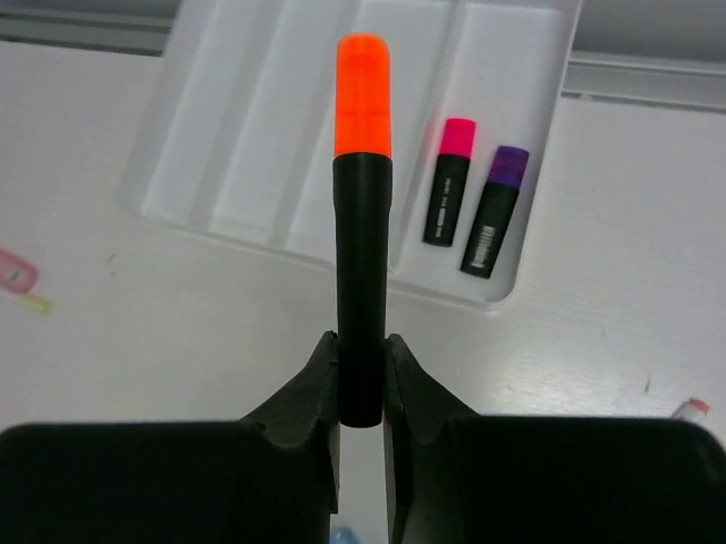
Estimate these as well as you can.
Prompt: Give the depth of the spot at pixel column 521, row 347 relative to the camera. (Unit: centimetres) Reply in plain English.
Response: The spot at pixel column 521, row 347 appears at a camera distance of 33.7 cm.

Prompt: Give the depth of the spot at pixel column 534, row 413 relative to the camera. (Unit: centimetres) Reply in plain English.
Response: The spot at pixel column 534, row 413 appears at a camera distance of 32.7 cm.

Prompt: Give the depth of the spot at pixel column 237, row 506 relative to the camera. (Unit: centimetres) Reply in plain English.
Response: The spot at pixel column 237, row 506 appears at a camera distance of 3.6 cm.

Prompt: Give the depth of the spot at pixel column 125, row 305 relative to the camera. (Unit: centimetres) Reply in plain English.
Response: The spot at pixel column 125, row 305 appears at a camera distance of 41.7 cm.

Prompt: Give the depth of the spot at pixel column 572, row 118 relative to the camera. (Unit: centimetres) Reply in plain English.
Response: The spot at pixel column 572, row 118 appears at a camera distance of 35.9 cm.

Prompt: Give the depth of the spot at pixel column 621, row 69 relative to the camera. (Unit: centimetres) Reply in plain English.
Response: The spot at pixel column 621, row 69 appears at a camera distance of 37.4 cm.

